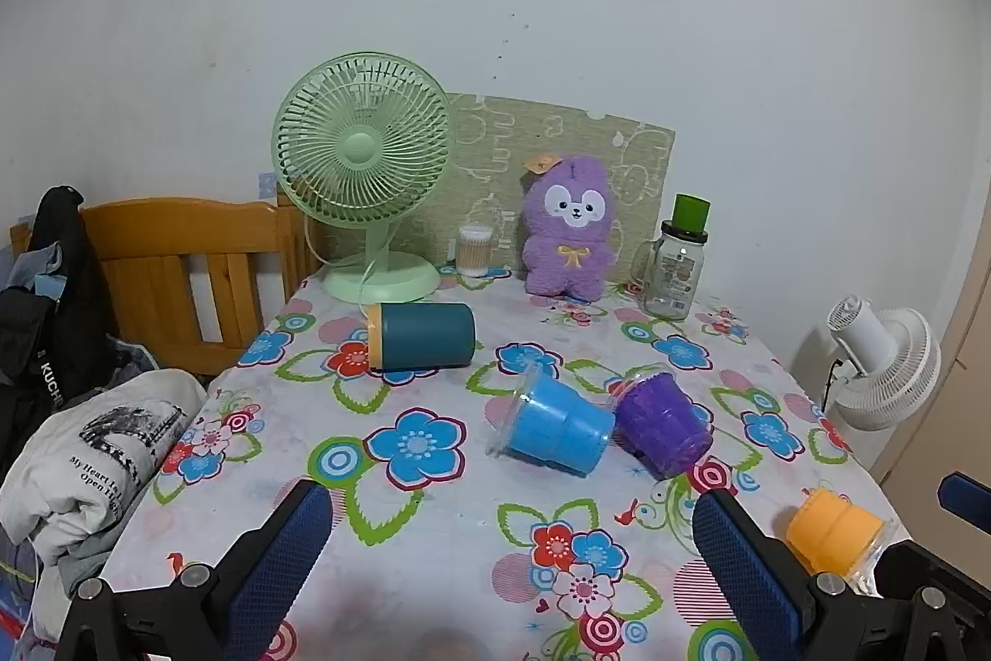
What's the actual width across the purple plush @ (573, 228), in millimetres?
Maybe 132mm.
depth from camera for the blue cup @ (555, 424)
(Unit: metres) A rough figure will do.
Maybe 0.32m.
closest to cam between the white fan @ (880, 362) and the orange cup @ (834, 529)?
The closer one is the orange cup.
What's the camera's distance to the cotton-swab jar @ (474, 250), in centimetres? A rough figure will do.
I'd estimate 67cm.
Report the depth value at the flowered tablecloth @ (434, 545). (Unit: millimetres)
Depth: 274mm.
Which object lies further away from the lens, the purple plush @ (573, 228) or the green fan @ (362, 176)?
It's the purple plush.
